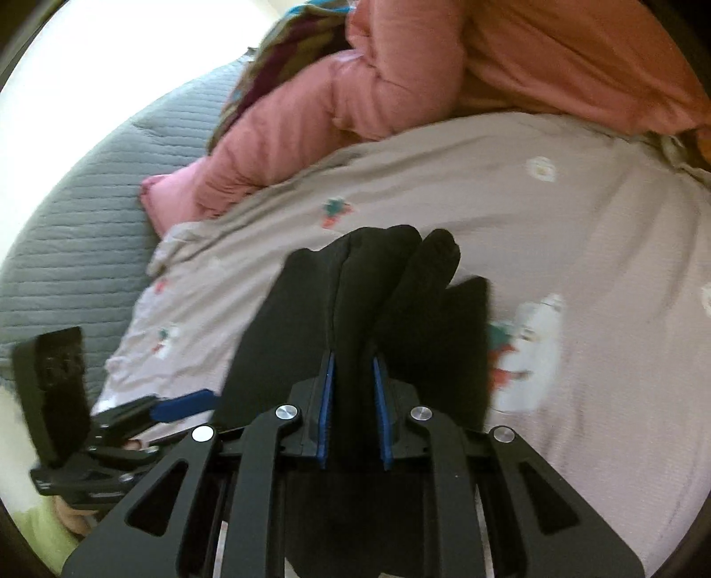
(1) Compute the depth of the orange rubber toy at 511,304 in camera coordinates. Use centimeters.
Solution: I can't see the orange rubber toy here.
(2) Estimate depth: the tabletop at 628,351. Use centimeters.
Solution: No tabletop in view, so I can't say.
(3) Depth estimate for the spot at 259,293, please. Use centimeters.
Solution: Estimated at 37.0 cm.
